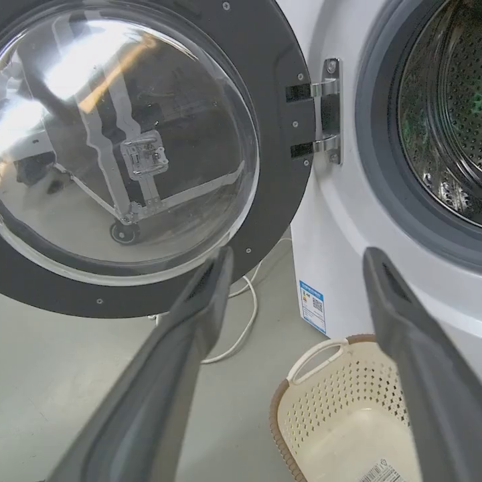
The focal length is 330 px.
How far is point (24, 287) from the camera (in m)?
0.384
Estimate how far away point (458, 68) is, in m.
0.644
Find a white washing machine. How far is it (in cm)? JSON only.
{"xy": [113, 134], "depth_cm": 32.7}
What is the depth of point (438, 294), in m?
0.444
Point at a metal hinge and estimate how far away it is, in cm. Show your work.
Position in the image: (325, 89)
Edge pixels: (325, 60), (326, 153)
Span in the image = √((326 - 325)² + (153 - 60)²) = 93 px
True span ≈ 12.1 cm
Distance from the camera = focal length · true span / span in the image = 330 · 12.1 / 93 = 42.9 cm
